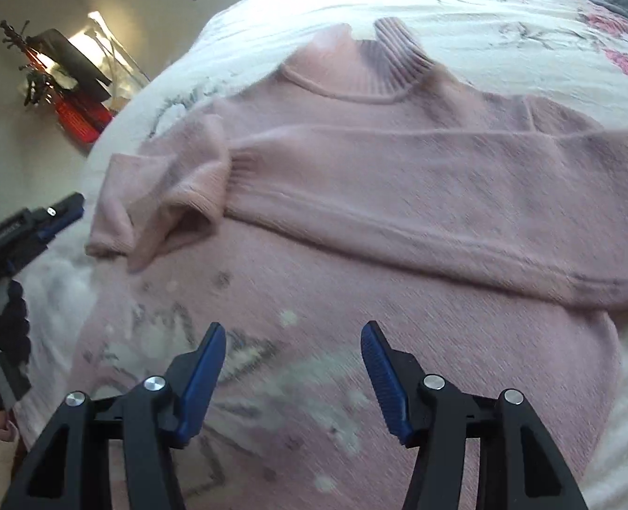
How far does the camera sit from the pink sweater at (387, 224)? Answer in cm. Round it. 19 centimetres
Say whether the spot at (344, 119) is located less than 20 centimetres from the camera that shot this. no
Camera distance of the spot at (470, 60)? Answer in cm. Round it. 23 centimetres
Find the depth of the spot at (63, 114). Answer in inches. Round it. 47 inches
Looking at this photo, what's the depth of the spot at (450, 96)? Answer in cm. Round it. 20 centimetres
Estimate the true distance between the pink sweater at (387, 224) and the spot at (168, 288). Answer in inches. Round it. 7 inches
